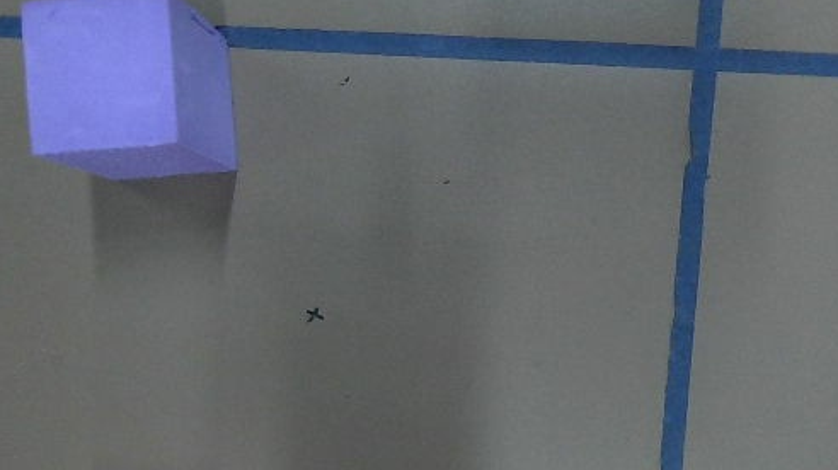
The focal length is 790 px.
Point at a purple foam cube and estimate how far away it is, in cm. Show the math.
Pixel: (126, 67)
Opposite edges: (28, 93), (228, 76)
Apparent size = sqrt((228 - 28)^2 + (93 - 76)^2) = 201 px
Actual size ≈ 8.0 cm
Distance = focal length * actual size / apparent size = 790 * 8.0 / 201 = 31.4 cm
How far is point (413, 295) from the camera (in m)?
0.356
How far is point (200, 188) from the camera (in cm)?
36.2
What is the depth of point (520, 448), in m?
0.355
